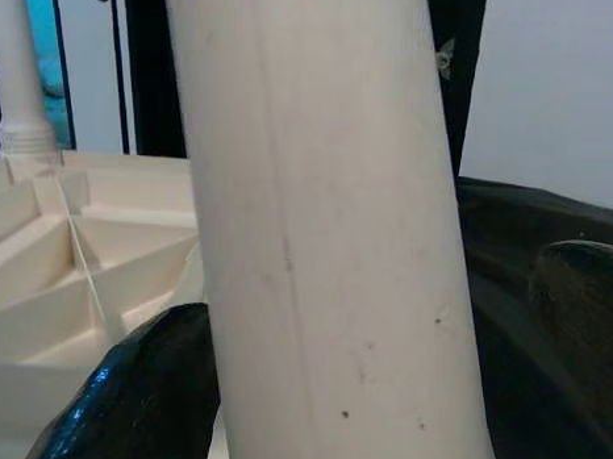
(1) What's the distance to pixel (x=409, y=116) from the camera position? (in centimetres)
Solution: 7.2 centimetres.
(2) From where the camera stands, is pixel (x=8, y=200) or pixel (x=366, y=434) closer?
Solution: Pixel (x=366, y=434), I think.
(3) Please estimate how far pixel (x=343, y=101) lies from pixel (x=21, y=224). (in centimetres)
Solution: Somewhere around 40.6 centimetres.
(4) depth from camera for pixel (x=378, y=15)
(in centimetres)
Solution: Somewhere near 6.9 centimetres.
